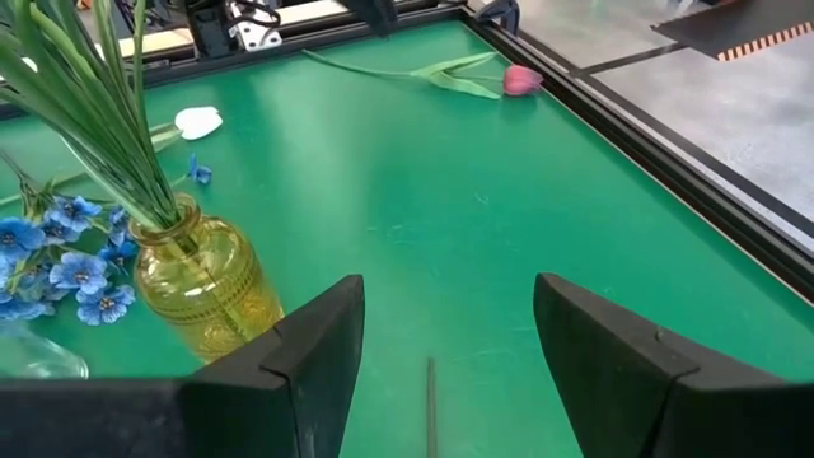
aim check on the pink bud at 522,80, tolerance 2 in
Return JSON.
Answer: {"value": false}
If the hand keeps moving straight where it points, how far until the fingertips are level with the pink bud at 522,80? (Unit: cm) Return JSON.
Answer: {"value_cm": 41.3}
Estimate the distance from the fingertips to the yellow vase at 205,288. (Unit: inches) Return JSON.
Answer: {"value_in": 6.3}
